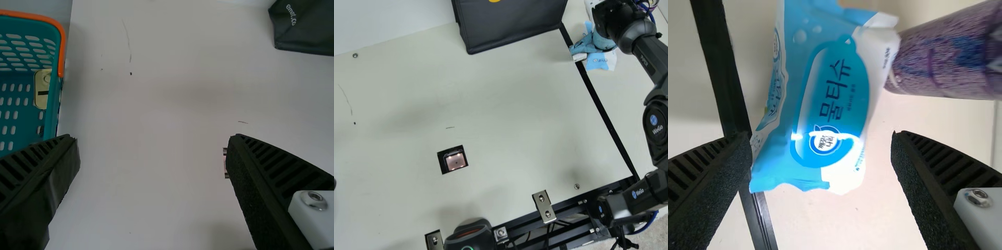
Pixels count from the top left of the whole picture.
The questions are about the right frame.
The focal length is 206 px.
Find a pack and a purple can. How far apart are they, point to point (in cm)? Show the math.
Pack: at (835, 103), depth ≈ 11.9 cm
Purple can: at (955, 58), depth ≈ 11.5 cm
Difference in the image plane ≈ 7.3 cm
Depth difference = 11.9 − 11.5 = 0.4 cm
Total distance = √(difference in the image plane² + depth difference²) = √(7.3² + 0.4²) = 7.3 cm
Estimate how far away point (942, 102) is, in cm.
23.2
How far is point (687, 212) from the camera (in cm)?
6.2
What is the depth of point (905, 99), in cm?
21.2
